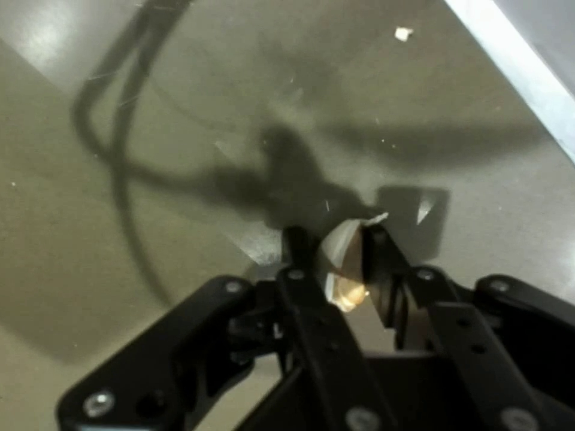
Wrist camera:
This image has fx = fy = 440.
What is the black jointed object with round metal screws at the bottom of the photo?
It is the robot's gripper.
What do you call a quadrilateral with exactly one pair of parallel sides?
It is called a trapezoid, or a trapezium in British English.
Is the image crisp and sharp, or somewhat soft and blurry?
Somewhat soft and blurry
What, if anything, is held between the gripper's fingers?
A garlic clove, by the look of it
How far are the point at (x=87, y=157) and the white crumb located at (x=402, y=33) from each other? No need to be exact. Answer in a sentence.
The direct distance between the point at (x=87, y=157) and the white crumb located at (x=402, y=33) works out to 5 in.
